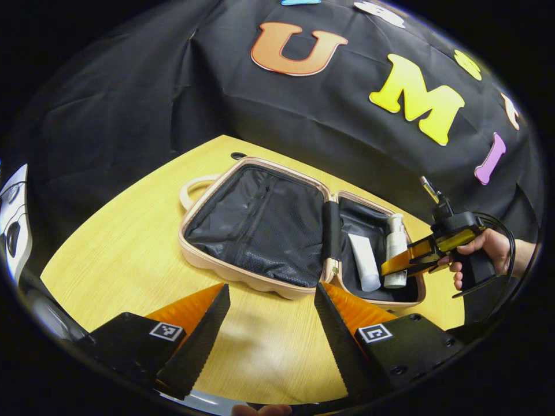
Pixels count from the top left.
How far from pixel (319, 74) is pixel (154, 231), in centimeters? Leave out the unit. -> 62.7
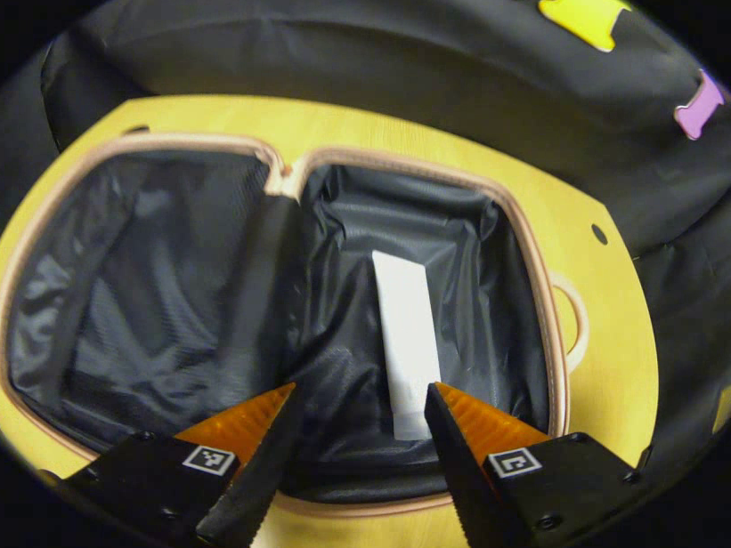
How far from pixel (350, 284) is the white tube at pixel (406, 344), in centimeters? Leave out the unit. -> 7.0
